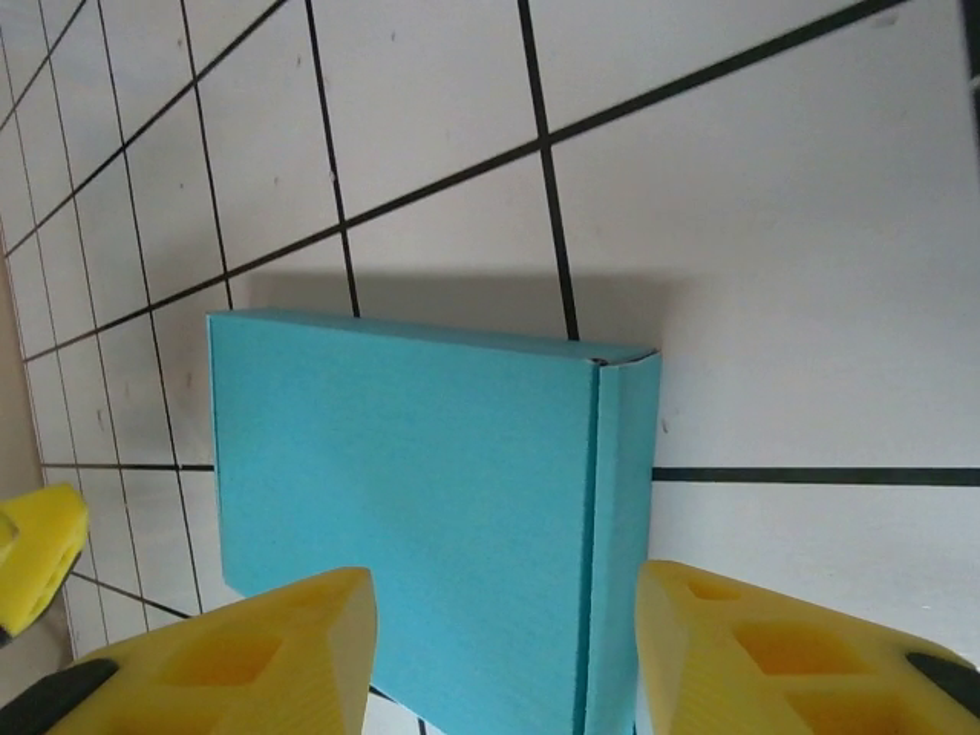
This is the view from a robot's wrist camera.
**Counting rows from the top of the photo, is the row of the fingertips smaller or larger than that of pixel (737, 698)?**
Smaller

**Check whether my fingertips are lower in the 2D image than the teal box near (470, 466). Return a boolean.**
True

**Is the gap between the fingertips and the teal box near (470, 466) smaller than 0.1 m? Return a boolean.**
True

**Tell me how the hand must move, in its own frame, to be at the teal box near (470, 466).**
Left: 0.008 m, down: 0.029 m, forward: 0.075 m

